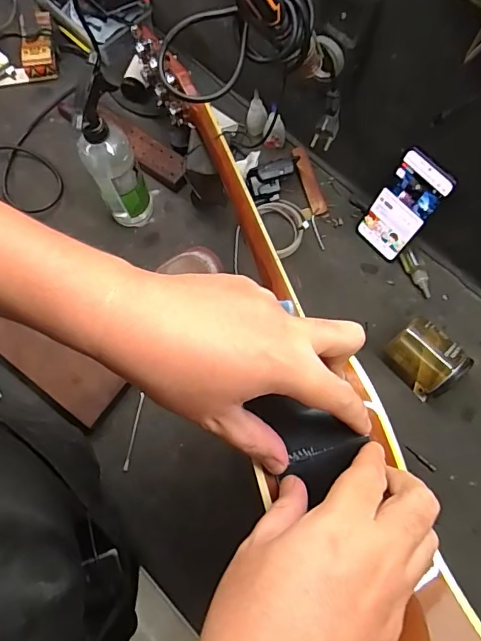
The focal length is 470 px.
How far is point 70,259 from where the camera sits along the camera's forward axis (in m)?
0.27

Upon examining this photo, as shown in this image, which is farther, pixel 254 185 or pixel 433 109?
pixel 254 185

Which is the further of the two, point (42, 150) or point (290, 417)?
point (42, 150)

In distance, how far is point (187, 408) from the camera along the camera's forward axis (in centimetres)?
27.2

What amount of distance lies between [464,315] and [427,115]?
291 millimetres

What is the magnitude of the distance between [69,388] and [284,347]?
0.44m

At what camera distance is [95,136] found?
1.782 feet

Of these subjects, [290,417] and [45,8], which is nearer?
[290,417]

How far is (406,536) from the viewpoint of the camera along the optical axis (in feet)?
0.78

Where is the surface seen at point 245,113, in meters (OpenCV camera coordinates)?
(0.007, -0.334, 0.751)

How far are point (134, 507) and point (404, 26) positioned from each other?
2.050 ft

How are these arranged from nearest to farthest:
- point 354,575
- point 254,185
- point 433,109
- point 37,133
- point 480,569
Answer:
point 354,575, point 433,109, point 480,569, point 254,185, point 37,133

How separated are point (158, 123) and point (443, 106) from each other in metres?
0.45

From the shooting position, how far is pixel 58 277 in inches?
10.20

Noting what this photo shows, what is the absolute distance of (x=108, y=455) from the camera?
0.62 metres

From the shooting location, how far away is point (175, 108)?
667 mm

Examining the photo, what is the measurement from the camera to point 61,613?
300 mm

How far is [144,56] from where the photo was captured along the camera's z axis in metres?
0.66

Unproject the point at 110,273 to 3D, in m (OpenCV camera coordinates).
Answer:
(-0.075, -0.027, 0.271)

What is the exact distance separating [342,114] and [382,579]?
540 mm

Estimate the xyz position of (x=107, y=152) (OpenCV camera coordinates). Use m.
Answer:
(-0.164, -0.208, 0.575)

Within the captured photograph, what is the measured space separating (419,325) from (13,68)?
77.8 cm

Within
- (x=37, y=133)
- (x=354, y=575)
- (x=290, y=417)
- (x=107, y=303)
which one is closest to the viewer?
(x=354, y=575)
